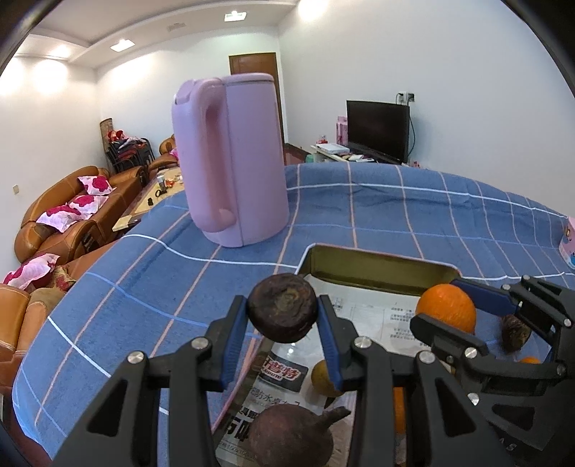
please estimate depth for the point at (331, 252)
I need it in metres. 0.20 m.
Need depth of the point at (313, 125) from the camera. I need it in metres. 2.85 m.
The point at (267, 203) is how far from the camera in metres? 0.28 m.
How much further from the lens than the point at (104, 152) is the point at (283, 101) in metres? 0.91 m.
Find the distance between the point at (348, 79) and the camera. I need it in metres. 1.72 m.
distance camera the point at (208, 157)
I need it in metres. 0.18 m.
